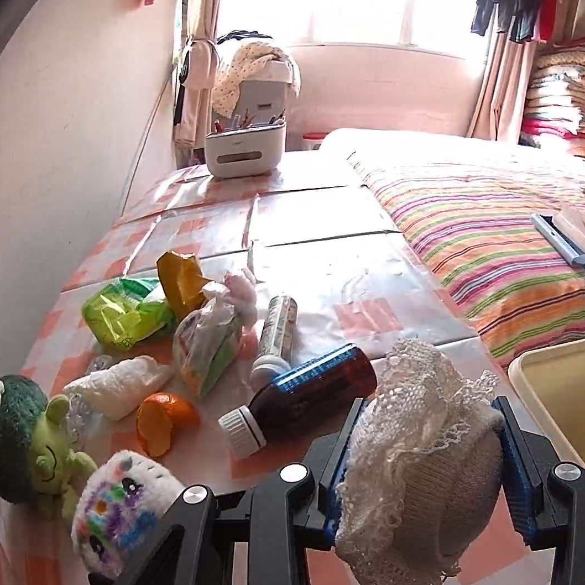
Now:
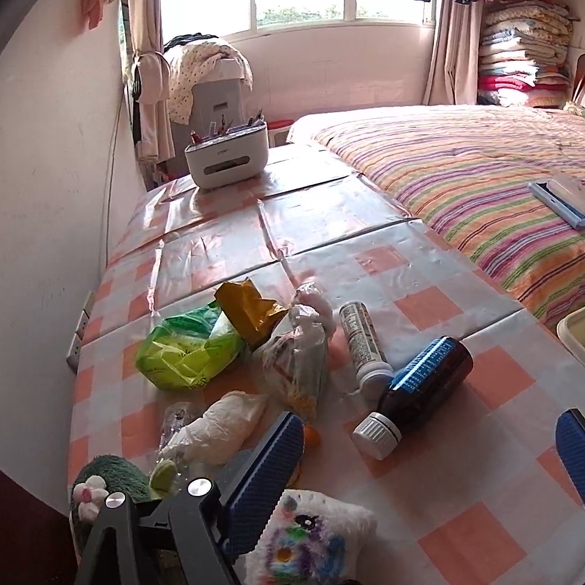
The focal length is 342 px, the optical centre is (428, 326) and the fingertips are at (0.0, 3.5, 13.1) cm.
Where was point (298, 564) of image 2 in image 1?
[107, 521]
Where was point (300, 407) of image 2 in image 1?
[190, 384]
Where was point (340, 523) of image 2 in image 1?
[160, 501]
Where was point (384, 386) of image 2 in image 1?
[267, 381]
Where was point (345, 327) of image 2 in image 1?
[265, 318]
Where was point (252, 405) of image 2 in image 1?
[156, 372]
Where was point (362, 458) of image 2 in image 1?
[228, 451]
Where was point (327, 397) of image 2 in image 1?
[224, 383]
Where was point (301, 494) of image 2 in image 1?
[144, 461]
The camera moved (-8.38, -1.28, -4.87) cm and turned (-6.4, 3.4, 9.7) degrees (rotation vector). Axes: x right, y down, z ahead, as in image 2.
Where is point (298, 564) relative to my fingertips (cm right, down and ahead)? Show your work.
In image 1: (107, 521)
Lens distortion: too large to triangulate
Depth by eye ≈ 14.6 cm
Right of the camera ≈ -7.3 cm
Down from the camera ≈ 13.3 cm
From the fingertips = (right, down, depth) - fingertips = (-7.3, 13.3, 14.6) - (0.0, 3.5, 13.1) = (-7.3, 9.8, 1.5) cm
Between the fingers? no
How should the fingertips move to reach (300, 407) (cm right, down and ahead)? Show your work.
In image 1: (190, 384)
Lens distortion: too large to triangulate
Depth by eye ≈ 25.1 cm
Right of the camera ≈ -10.1 cm
Down from the camera ≈ 6.4 cm
From the fingertips = (right, down, depth) - fingertips = (-10.1, 6.4, 25.1) - (0.0, 3.5, 13.1) = (-10.1, 2.9, 12.0) cm
Between the fingers? no
